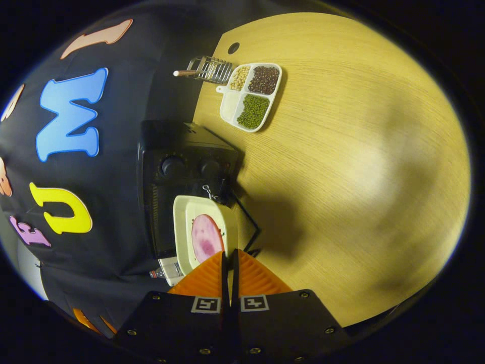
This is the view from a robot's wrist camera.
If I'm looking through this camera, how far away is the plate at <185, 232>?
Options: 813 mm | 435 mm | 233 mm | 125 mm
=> 233 mm
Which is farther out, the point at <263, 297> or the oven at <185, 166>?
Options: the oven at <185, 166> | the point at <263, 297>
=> the oven at <185, 166>
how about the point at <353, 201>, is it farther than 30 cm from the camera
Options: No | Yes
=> No
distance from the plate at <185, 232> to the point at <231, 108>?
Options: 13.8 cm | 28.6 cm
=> 28.6 cm
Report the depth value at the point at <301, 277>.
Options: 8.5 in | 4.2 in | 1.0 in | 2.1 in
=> 8.5 in
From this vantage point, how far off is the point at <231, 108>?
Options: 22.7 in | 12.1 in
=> 12.1 in
